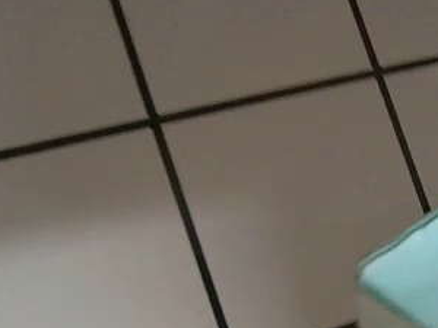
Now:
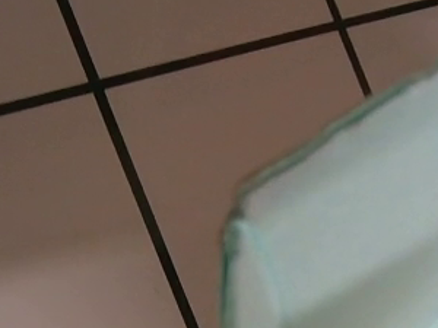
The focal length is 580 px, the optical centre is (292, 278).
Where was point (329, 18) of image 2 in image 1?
[367, 65]
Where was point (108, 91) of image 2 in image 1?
[164, 126]
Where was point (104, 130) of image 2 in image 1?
[159, 162]
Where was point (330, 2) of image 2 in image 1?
[369, 49]
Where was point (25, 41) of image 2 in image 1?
[94, 79]
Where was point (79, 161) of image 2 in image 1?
[136, 189]
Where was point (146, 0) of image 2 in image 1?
[203, 45]
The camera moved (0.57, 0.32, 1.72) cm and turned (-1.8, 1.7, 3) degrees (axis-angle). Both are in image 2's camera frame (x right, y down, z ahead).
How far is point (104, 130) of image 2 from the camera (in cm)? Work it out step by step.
Same point in image 1: (159, 162)
Lens distortion: small
Corrected for the turn = (159, 162) rotated by (1.8, -1.7, -3) degrees = (133, 150)
Parallax in x = 133 - 104 = 29 px
Pixels from centre = 133 - 292 = -159 px
Depth = (focal length * move right - pixels from centre * move ahead) / parallax = (580 * 0.57 - (-159) * 1.72) / 29 = (330.6 - (-273.48)) / 29 = 604.08 / 29 = 20.8 cm
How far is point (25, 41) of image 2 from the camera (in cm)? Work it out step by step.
Same point in image 1: (94, 79)
Lens distortion: small
Corrected for the turn = (94, 79) rotated by (1.8, -1.7, -3) degrees = (61, 67)
Parallax in x = 61 - 25 = 36 px
Pixels from centre = 61 - 292 = -231 px
Depth = (focal length * move right - pixels from centre * move ahead) / parallax = (580 * 0.57 - (-231) * 1.72) / 36 = (330.6 - (-397.32)) / 36 = 727.92 / 36 = 20.2 cm
